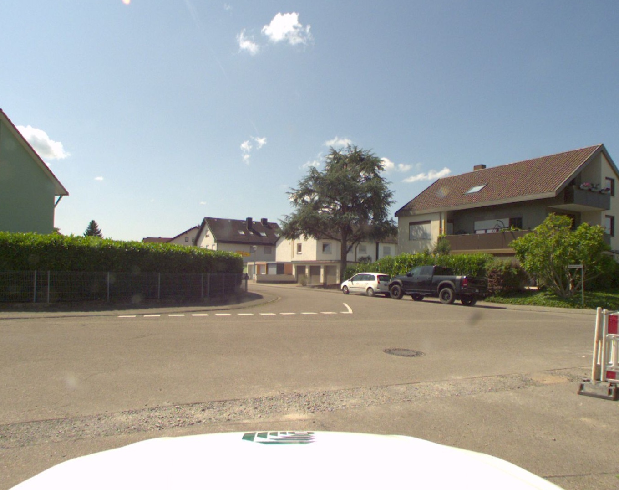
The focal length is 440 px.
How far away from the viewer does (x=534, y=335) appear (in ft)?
35.7

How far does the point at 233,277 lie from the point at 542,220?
70.8ft

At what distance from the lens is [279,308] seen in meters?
17.3

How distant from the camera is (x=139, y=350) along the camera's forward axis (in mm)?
7225

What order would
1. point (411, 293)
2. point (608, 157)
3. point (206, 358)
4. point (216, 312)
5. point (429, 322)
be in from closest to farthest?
point (206, 358), point (429, 322), point (216, 312), point (411, 293), point (608, 157)

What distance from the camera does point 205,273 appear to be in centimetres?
1976

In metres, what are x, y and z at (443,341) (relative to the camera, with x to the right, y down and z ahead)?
(2.80, 2.02, 9.57)

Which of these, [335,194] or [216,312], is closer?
[216,312]

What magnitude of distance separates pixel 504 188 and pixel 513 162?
560cm

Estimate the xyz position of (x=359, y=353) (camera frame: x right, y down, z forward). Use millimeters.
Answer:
(852, 1915, 7898)

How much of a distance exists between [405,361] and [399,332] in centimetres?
288

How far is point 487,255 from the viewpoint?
92.7 ft

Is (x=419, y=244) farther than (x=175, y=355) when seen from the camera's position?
Yes

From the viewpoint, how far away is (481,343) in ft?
31.2

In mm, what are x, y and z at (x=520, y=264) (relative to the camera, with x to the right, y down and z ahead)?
(12205, 1200, 27097)

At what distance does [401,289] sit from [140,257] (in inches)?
610

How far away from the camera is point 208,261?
20.3 meters

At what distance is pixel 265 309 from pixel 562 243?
1670 cm

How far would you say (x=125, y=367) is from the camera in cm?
605

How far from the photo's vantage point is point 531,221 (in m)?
32.0

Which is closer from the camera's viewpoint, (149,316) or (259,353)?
(259,353)

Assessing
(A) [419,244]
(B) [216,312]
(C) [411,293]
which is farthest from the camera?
(A) [419,244]

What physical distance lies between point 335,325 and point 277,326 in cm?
152
